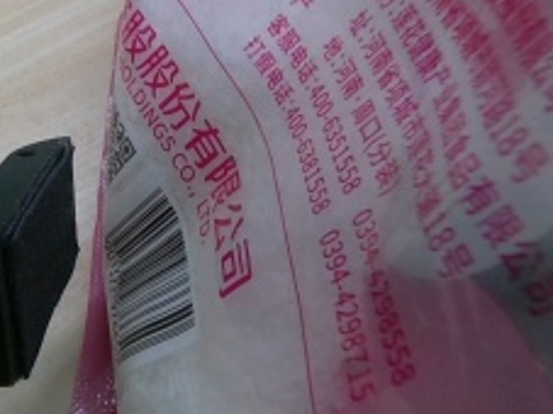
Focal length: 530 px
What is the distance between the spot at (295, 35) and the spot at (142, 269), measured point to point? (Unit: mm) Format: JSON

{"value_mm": 44}

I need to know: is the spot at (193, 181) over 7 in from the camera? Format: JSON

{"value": false}

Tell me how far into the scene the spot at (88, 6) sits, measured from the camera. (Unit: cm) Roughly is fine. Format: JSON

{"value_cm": 17}

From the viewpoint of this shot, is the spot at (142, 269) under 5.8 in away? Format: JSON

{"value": true}

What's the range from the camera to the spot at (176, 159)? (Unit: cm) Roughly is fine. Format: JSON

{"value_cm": 8}

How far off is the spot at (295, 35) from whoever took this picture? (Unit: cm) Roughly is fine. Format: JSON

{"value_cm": 7}

